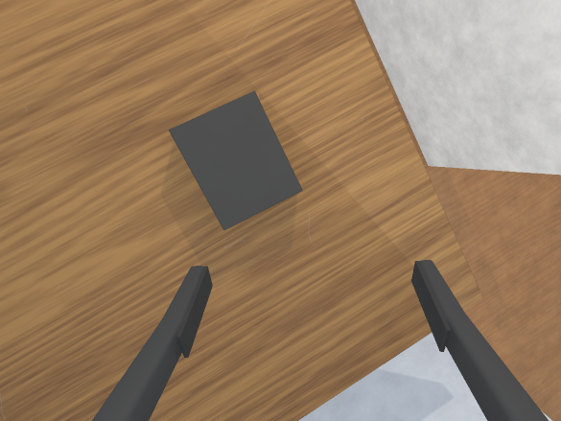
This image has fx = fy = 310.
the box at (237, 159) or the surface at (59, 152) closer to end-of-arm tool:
the box
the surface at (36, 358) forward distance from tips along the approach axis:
9 centimeters
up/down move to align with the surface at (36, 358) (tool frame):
20 centimeters down
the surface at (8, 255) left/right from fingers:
28 centimeters left
